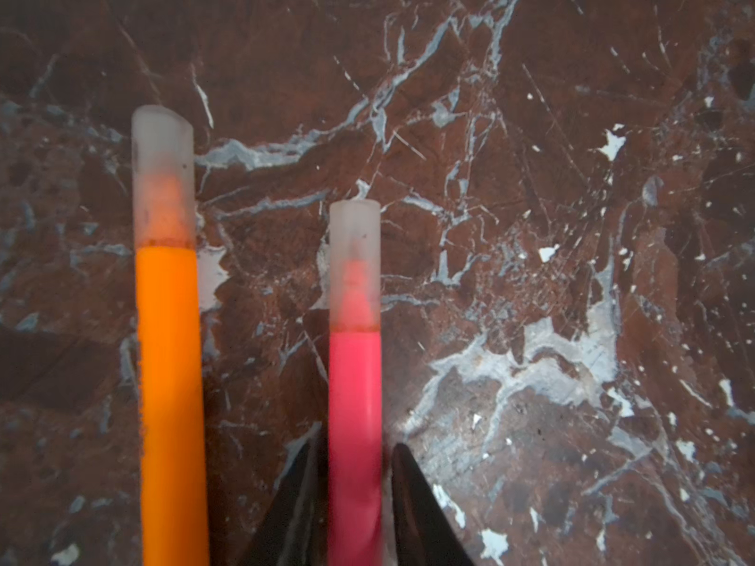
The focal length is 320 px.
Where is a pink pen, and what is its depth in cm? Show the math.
Pixel: (355, 354)
Opposite edges: (329, 382), (381, 383)
Size in pixels = sqrt((381 - 329)^2 + (383 - 382)^2) = 52 px
Real size ≈ 1.5 cm
Distance from the camera = focal length * real size / size in pixels = 320 * 1.5 / 52 = 9.2 cm
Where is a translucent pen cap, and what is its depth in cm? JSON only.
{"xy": [163, 132], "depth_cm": 8.6}
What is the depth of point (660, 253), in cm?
12.3
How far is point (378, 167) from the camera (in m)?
0.108
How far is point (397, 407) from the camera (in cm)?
10.4
